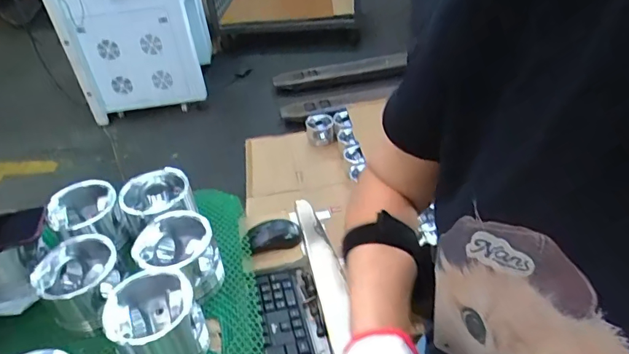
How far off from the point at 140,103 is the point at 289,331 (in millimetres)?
2077

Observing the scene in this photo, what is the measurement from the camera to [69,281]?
2.234 feet

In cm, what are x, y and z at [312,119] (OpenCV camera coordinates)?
(-0.9, -23.7, 188.5)

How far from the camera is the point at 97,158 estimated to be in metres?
2.291

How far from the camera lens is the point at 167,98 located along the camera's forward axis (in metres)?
2.549

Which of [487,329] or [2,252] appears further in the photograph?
[2,252]

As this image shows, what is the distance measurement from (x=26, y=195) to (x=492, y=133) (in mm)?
2279

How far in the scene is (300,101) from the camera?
244.0 cm

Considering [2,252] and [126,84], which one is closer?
[2,252]

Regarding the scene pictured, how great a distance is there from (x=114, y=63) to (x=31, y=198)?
759mm

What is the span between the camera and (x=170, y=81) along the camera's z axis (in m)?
2.473

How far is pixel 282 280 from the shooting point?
31.86 inches

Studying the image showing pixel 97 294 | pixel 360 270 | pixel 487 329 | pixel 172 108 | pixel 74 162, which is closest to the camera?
pixel 487 329

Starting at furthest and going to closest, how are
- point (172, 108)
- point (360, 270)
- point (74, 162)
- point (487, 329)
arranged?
point (172, 108)
point (74, 162)
point (360, 270)
point (487, 329)

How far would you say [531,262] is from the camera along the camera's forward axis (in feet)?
0.782

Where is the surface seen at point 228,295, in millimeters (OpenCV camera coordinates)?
(-133, 183, 709)

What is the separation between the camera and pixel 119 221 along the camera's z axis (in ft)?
2.552

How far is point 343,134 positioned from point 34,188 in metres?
1.424

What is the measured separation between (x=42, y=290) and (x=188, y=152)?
1822mm

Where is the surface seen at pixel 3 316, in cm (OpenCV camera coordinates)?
(-45.5, 20.4, 66.9)

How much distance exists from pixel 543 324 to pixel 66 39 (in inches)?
93.31

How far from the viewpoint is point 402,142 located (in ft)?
1.133

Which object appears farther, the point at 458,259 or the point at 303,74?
the point at 303,74
